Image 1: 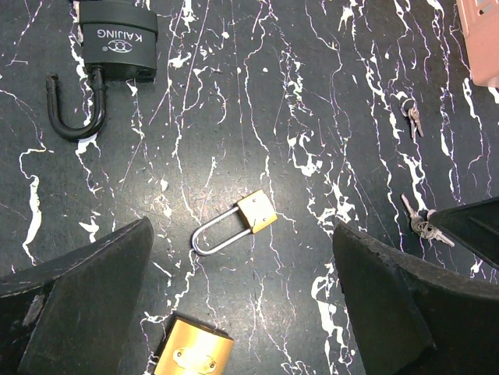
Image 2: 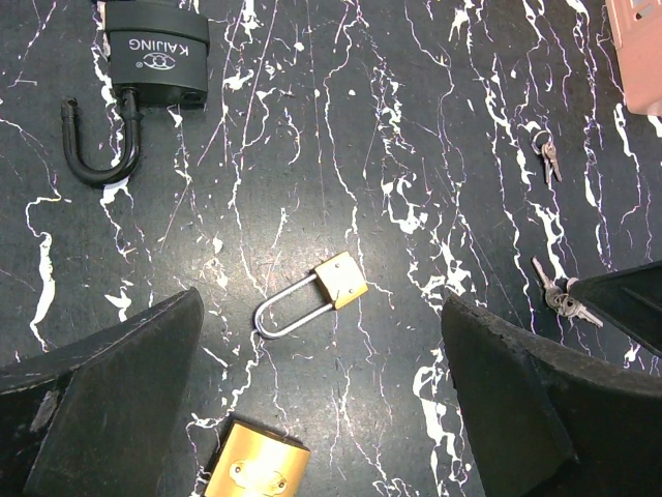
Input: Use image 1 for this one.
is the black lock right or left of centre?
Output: left
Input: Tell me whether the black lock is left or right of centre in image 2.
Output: left
